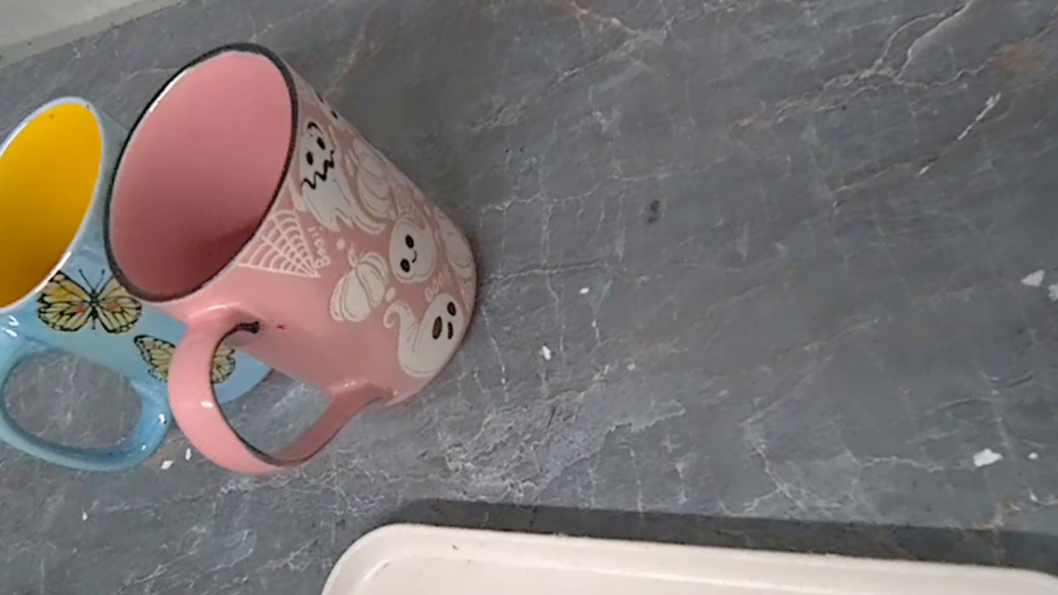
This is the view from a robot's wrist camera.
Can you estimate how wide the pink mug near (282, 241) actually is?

Around 9.1cm across.

